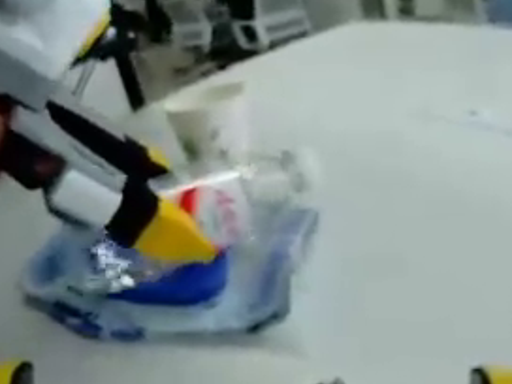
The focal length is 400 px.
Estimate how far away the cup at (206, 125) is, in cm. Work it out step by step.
True size ≈ 6.2 cm
Endpoints: (173, 130), (247, 120)
Size in pixels = √((247 - 173)² + (130 - 120)²) = 75 px
Depth = focal length · true size / size in pixels = 400 · 6.2 / 75 = 33.1 cm
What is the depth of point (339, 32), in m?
0.892
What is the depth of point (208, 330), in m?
0.214
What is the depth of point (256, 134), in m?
0.447
